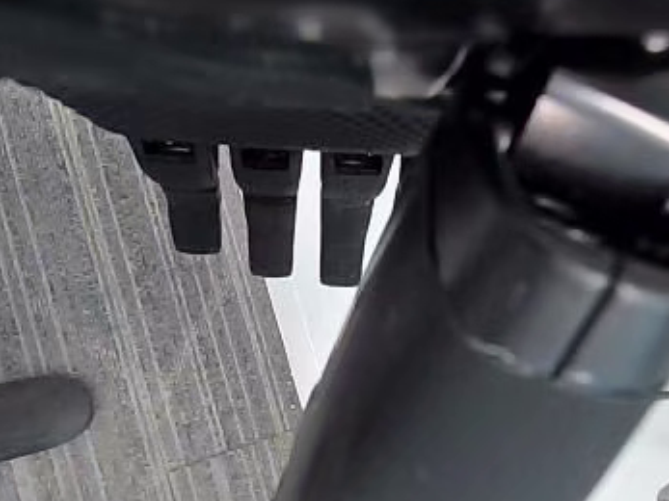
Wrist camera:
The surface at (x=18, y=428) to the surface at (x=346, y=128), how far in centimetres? 54.1
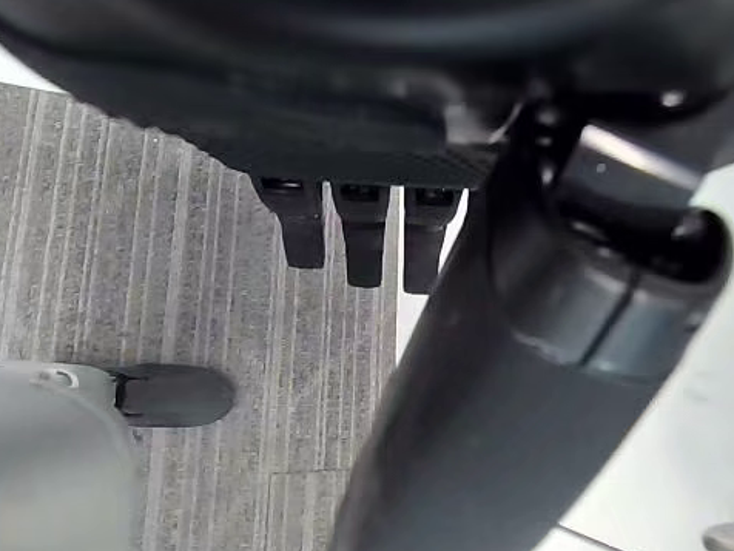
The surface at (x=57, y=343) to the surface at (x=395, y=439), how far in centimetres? 56.0
